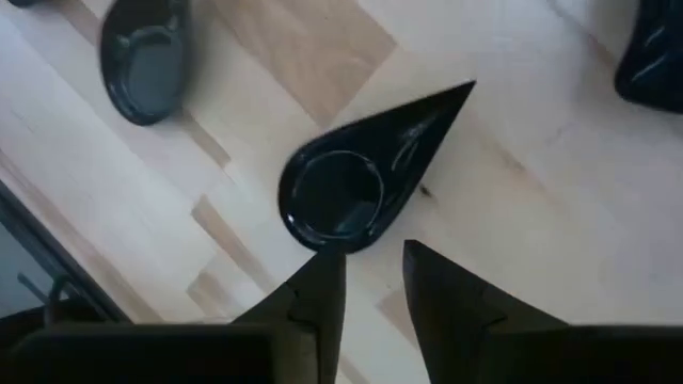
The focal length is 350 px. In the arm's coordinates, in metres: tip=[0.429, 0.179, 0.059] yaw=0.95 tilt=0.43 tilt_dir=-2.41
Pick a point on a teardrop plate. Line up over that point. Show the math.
Teardrop plate: at (358, 176)
Where the gripper would land: (409, 211)
Gap right in the image ≈ -0.018 m
Gap up in the image ≈ 0.017 m
Image right, in the arm's axes = (cos(yaw), sin(yaw)) = (cos(0.95), sin(0.95)) = (0.582, 0.813)
Image up, in the arm's axes = (-sin(yaw), cos(yaw)) = (-0.813, 0.582)
Move = gap right * image right + gap up * image up = -0.018 * (0.582, 0.813) + 0.017 * (-0.813, 0.582) = (-0.024, -0.005) m
Goal = tip + move = (0.429, 0.179) + (-0.024, -0.005) = (0.405, 0.174) m
Length of the move = sqrt((-0.024)^2 + (-0.005)^2) = 0.025 m
Lined up before the move (within 0.02 m)? 0.025 >= 0.02, so no
